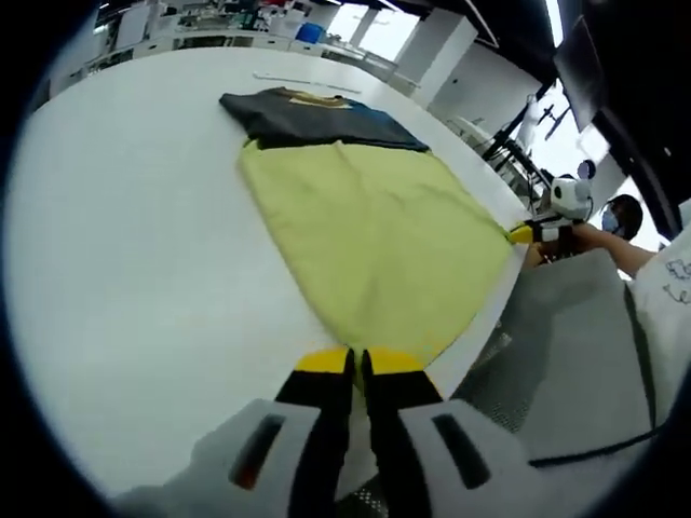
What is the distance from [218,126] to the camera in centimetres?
19.4

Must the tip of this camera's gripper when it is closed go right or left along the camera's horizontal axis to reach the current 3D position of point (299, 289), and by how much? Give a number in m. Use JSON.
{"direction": "left", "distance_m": 0.032}

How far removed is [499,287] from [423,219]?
0.130m

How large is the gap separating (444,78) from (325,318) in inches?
206.74

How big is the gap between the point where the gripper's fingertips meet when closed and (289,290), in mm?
47

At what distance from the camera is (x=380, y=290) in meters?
0.160

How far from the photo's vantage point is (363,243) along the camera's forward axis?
0.179m

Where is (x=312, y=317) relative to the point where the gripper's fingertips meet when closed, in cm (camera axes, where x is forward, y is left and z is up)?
(0.4, 2.3, 1.3)

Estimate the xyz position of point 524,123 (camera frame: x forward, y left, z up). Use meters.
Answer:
(0.621, -0.688, 0.531)

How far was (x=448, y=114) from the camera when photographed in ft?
13.812

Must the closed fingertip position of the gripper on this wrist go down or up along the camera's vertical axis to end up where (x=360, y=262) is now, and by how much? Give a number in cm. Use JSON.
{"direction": "up", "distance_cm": 4.4}

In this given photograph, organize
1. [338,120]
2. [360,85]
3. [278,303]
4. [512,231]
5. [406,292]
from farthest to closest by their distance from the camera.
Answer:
1. [360,85]
2. [512,231]
3. [338,120]
4. [406,292]
5. [278,303]

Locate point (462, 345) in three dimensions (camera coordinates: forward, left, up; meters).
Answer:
(0.163, -0.089, -0.077)

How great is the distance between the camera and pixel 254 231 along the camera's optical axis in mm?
144

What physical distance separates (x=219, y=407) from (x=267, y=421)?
52mm

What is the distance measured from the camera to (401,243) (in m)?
0.199

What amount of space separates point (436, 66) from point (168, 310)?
194.59 inches

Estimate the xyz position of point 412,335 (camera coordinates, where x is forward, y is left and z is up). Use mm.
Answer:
(149, -40, -57)

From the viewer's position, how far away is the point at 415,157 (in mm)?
345

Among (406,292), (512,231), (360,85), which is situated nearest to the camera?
(406,292)

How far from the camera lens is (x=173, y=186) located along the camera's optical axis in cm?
13.1

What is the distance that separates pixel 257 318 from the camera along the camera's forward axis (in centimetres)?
11.3

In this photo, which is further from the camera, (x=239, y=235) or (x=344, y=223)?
(x=344, y=223)

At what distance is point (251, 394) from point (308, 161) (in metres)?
0.204

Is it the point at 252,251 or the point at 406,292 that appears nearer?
the point at 252,251

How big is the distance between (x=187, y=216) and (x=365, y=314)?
14.1 centimetres

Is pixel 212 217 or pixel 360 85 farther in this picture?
pixel 360 85
